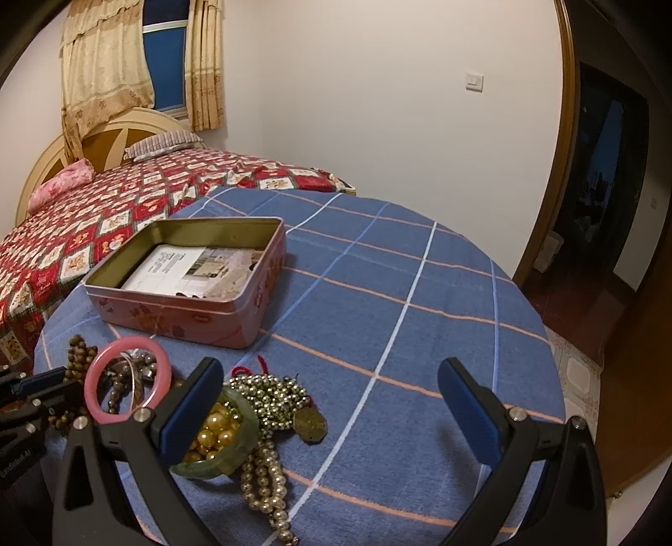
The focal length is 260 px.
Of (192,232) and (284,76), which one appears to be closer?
(192,232)

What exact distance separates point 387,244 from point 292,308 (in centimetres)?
16.6

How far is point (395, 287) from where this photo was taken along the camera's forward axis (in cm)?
26.1

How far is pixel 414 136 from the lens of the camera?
3.855ft

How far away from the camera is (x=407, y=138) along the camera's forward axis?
3.986 feet

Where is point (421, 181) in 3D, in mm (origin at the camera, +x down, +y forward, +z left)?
(-584, 1283, -524)

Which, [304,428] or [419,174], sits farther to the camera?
[419,174]

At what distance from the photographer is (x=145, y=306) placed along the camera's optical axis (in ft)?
0.584

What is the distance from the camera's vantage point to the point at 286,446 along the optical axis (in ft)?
0.438

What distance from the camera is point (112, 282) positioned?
8.93 inches

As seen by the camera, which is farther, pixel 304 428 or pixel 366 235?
pixel 366 235

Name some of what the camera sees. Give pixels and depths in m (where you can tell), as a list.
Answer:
- pale pearl strand [262,482]
- round tabletop [377,294]: 0.252 m
- bed [84,226]
- bronze medallion [309,423]: 0.142 m

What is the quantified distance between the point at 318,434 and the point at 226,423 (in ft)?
0.186

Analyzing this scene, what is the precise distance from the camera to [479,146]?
941mm

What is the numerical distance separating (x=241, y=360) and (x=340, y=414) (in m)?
0.086

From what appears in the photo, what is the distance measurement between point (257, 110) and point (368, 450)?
2772 mm

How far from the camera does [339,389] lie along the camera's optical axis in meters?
0.170

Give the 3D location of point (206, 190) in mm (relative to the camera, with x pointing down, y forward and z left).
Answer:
(-220, 510, 278)
